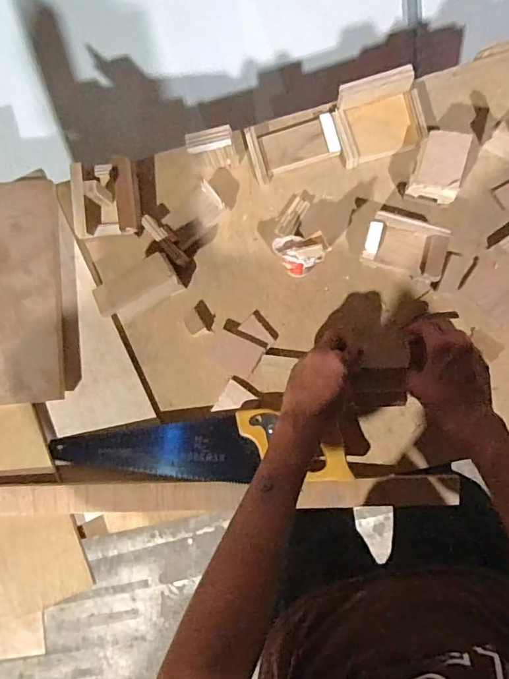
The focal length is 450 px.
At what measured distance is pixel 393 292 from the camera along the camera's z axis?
24.24 inches

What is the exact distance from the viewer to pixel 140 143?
3.792 feet

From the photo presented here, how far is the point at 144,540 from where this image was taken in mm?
1410

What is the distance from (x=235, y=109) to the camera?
3.703 feet

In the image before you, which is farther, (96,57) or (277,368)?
(96,57)

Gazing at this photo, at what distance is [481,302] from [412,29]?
31.04 inches

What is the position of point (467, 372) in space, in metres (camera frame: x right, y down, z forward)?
(0.232, 0.036, 0.491)

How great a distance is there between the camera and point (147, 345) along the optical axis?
25.61 inches

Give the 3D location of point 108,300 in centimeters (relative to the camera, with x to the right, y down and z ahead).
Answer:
(-18.6, -5.0, 57.4)

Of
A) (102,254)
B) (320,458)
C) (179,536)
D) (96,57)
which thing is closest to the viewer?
(320,458)

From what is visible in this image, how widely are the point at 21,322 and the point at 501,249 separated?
2.157 ft

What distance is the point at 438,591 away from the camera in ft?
1.543

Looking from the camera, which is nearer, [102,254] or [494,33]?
[102,254]

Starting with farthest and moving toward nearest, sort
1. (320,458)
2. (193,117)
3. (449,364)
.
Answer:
1. (193,117)
2. (320,458)
3. (449,364)

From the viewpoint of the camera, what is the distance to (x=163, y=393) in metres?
0.645

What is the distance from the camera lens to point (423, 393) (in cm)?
52.5

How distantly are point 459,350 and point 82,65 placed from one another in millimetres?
1005

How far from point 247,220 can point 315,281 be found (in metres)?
0.131

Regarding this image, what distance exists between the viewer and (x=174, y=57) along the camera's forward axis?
40.90 inches

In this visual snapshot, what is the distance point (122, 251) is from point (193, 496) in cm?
37.0

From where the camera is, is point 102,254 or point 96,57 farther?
point 96,57

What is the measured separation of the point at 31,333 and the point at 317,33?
93.4cm

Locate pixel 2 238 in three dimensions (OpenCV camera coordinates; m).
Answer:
(-0.353, -0.141, 0.630)
